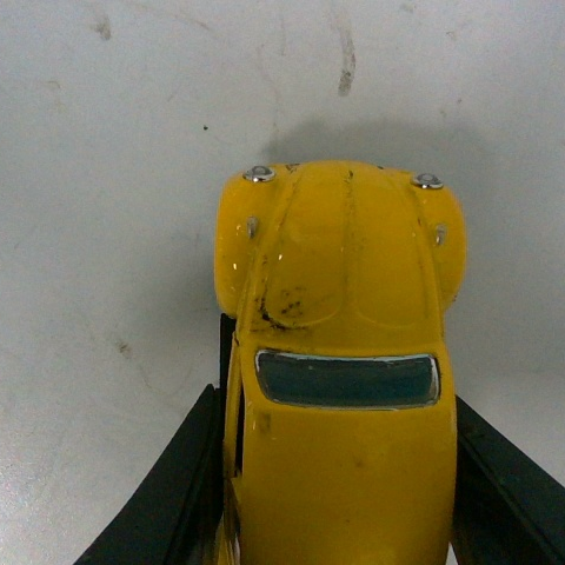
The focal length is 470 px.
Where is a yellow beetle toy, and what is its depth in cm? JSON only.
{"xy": [341, 353], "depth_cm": 7.7}
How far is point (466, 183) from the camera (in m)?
0.111
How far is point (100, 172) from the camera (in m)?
0.101
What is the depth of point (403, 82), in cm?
10.7
